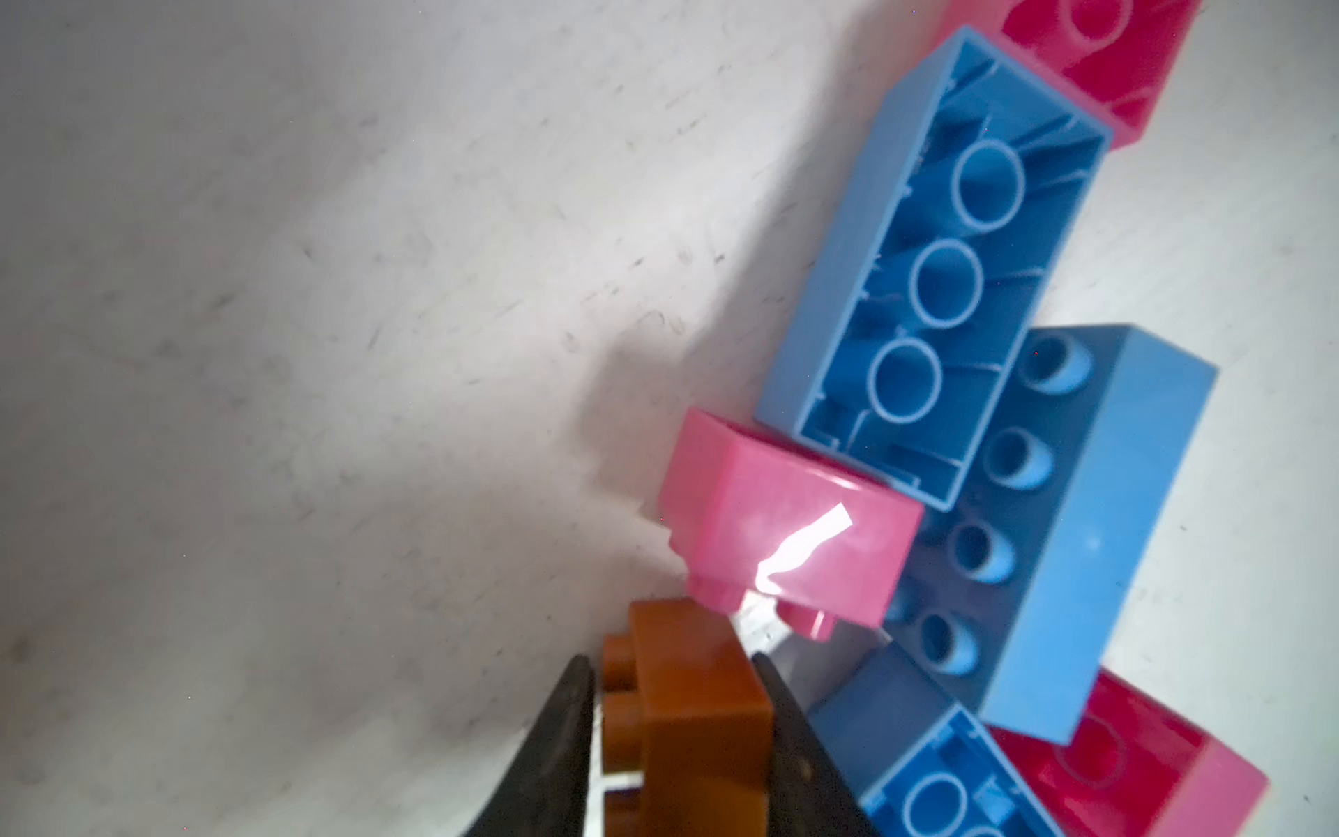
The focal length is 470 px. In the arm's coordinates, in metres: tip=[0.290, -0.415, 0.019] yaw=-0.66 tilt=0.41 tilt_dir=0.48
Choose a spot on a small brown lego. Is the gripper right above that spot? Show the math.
Small brown lego: at (694, 731)
Going straight down, the gripper lands at: (666, 674)
Error right in the image ~ -0.001 m
Error up in the image ~ 0.011 m (as if seen from straight overhead; perspective puts the point's pixel below the landing spot)
Image right, in the arm's axes = (cos(yaw), sin(yaw)) = (cos(-0.66), sin(-0.66)) = (0.790, -0.613)
Image up, in the arm's axes = (-sin(yaw), cos(yaw)) = (0.613, 0.790)
Move = error right * image right + error up * image up = -0.001 * (0.790, -0.613) + 0.011 * (0.613, 0.790) = (0.006, 0.009) m
Target = tip + move = (0.290, -0.415) + (0.006, 0.009) = (0.296, -0.406) m
Length of the move = sqrt(0.006**2 + 0.009**2) = 0.011 m
Lined up (within 0.02 m)? 0.011 < 0.02, so yes
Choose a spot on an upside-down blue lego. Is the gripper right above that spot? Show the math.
Upside-down blue lego: at (935, 275)
Going straight down, the gripper lands at: (666, 674)
Error right in the image ~ 0.044 m
Error up in the image ~ 0.072 m
Image right, in the arm's axes = (cos(yaw), sin(yaw)) = (cos(-0.66), sin(-0.66)) = (0.790, -0.613)
Image up, in the arm's axes = (-sin(yaw), cos(yaw)) = (0.613, 0.790)
Move = error right * image right + error up * image up = 0.044 * (0.790, -0.613) + 0.072 * (0.613, 0.790) = (0.079, 0.030) m
Target = tip + move = (0.290, -0.415) + (0.079, 0.030) = (0.369, -0.385) m
Length of the move = sqrt(0.079**2 + 0.030**2) = 0.085 m
Lined up (within 0.02 m)? 0.085 >= 0.02, so no
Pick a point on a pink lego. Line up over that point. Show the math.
Pink lego: at (789, 537)
Going straight down, the gripper lands at: (666, 674)
Error right in the image ~ 0.012 m
Error up in the image ~ 0.036 m
Image right, in the arm's axes = (cos(yaw), sin(yaw)) = (cos(-0.66), sin(-0.66)) = (0.790, -0.613)
Image up, in the arm's axes = (-sin(yaw), cos(yaw)) = (0.613, 0.790)
Move = error right * image right + error up * image up = 0.012 * (0.790, -0.613) + 0.036 * (0.613, 0.790) = (0.032, 0.021) m
Target = tip + move = (0.290, -0.415) + (0.032, 0.021) = (0.322, -0.394) m
Length of the move = sqrt(0.032**2 + 0.021**2) = 0.038 m
Lined up already (within 0.02 m)? 0.038 >= 0.02, so no
